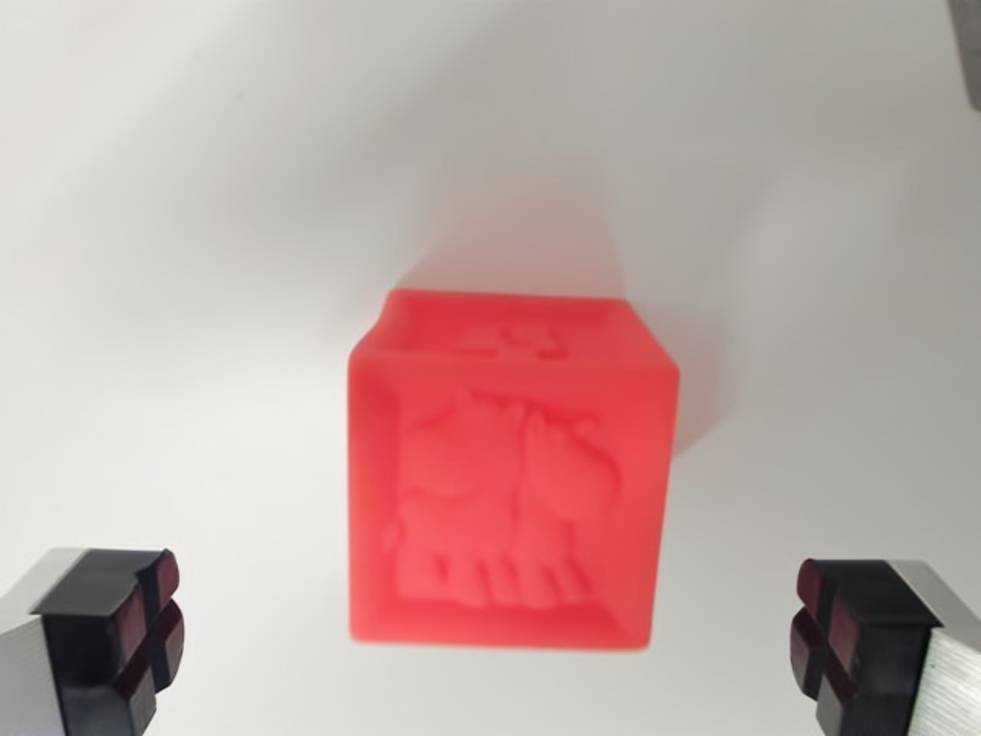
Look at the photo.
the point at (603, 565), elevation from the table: 52 millimeters
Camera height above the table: 172 millimeters
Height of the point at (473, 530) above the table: 52 millimeters
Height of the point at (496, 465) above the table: 51 millimeters
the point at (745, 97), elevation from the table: 0 millimeters
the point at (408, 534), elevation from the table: 52 millimeters
